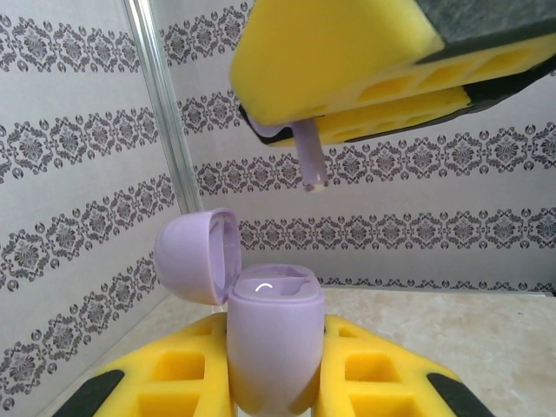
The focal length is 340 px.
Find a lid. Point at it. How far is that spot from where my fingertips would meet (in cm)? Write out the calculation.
Where the fingertips would meet: at (275, 336), depth ≈ 9.4 cm
Lid: at (197, 251), depth ≈ 7.5 cm
Ahead = object depth - fingertip depth = 7.5 - 9.4 = -1.9 cm
Right of the fingertips ≈ -1.7 cm
Down from the fingertips ≈ -2.5 cm
Straight-line distance = √(ahead² + right² + down²) = √((-1.9)² + (-1.7)² + (-2.5)²) = 3.6 cm
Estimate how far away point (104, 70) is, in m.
0.583
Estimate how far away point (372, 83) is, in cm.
6.1
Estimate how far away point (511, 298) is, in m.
0.501
